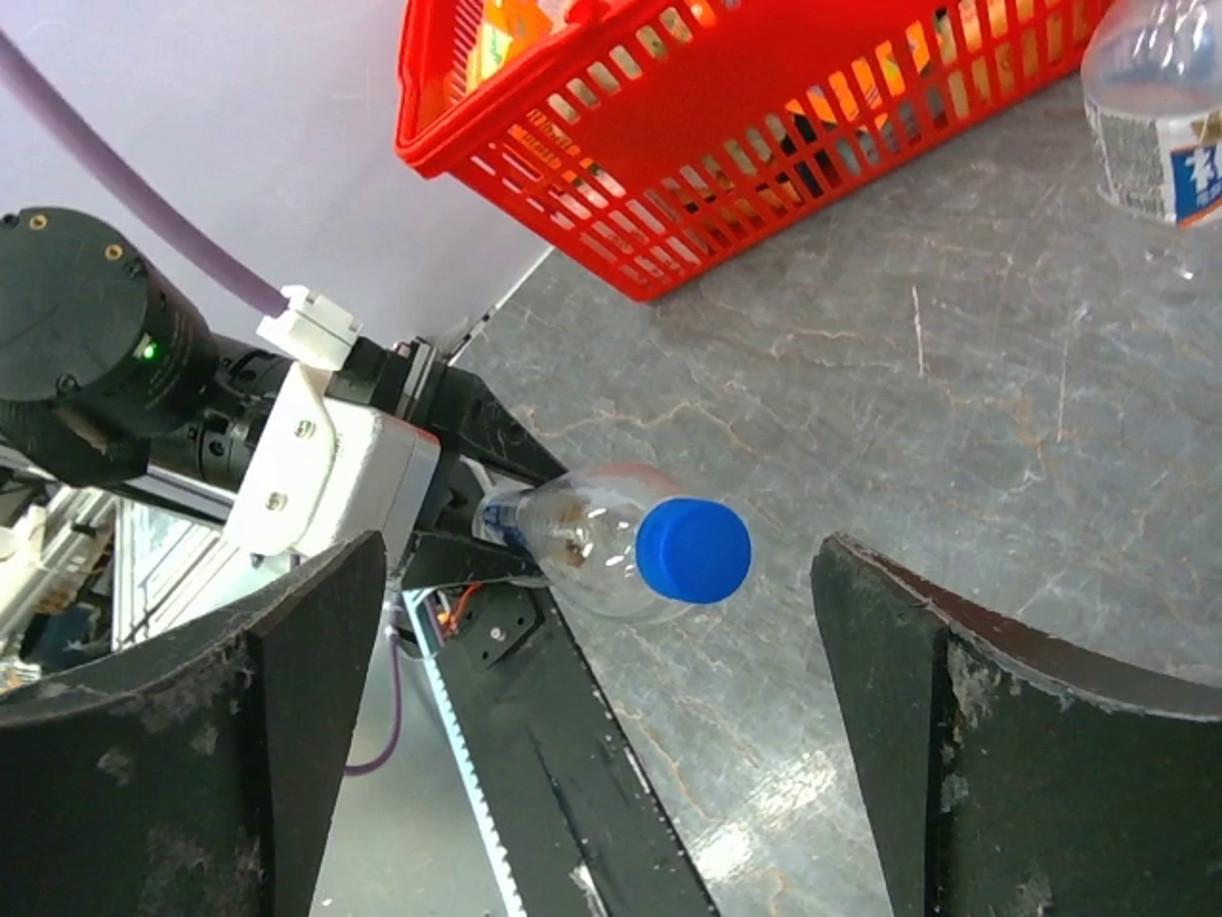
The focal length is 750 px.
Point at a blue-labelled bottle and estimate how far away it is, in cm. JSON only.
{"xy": [634, 549], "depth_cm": 22.4}
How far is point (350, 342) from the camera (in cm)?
19.2
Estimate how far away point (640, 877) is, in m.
0.435
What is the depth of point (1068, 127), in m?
0.469
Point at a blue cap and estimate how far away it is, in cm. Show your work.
Position in the image: (694, 543)
Endpoints: (636, 551), (751, 551)
Size in pixels = 751 - 636 = 115 px
True size ≈ 3.3 cm
Distance = focal length × true size / size in pixels = 750 × 3.3 / 115 = 21.5 cm
